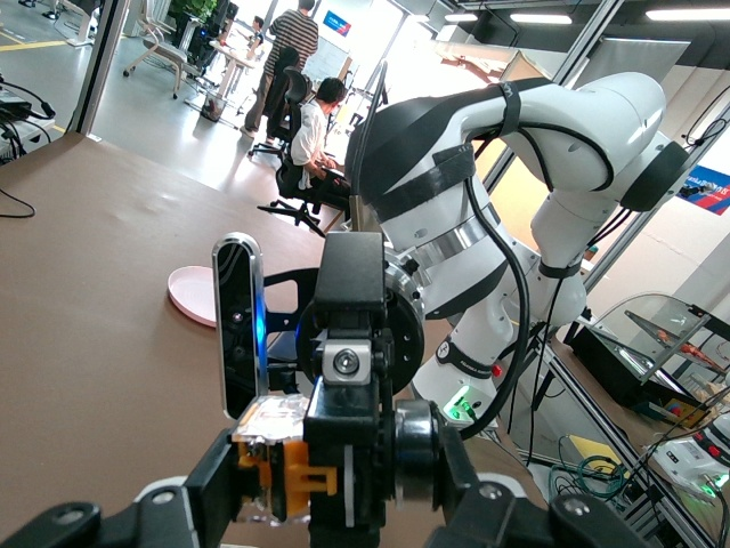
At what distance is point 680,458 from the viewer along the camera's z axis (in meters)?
1.374

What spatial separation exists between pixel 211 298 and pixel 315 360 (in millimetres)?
797

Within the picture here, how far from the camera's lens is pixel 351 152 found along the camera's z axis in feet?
1.406

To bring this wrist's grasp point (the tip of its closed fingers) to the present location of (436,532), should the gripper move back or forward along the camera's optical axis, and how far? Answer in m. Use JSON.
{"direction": "back", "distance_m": 0.075}

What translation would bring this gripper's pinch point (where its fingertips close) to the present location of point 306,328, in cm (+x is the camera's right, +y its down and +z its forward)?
(-2.2, -3.7, 6.7)

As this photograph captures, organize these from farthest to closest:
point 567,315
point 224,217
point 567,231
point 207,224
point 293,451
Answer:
point 224,217 > point 207,224 > point 567,315 > point 567,231 > point 293,451

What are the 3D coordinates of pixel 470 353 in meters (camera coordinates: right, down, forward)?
(0.213, 0.155, 0.924)

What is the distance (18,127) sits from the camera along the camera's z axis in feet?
3.517

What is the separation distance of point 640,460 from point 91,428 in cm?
149.8

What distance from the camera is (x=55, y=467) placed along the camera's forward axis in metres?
0.486

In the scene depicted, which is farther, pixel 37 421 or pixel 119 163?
pixel 119 163

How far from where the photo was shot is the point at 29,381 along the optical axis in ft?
1.816

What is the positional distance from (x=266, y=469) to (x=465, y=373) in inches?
33.78

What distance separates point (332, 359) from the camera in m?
0.143

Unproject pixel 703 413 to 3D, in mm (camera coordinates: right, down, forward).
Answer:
(1332, 536, 1744)

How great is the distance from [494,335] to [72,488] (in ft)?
2.389

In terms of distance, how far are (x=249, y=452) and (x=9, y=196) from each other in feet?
3.257

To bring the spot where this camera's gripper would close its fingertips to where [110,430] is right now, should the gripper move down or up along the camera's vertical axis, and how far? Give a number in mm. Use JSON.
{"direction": "down", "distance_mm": 130}

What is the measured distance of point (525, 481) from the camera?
931 millimetres

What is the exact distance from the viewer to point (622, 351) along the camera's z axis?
1840 mm

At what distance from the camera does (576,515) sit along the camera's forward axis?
0.099 m

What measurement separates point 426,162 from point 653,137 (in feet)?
1.108

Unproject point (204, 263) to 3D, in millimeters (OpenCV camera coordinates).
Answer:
(-378, -37, 1018)

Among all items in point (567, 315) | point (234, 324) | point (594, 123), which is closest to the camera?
point (234, 324)

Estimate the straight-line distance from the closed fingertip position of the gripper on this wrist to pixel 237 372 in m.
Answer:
0.076

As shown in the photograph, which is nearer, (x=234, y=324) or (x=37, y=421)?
(x=234, y=324)

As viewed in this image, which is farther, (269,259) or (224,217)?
(224,217)
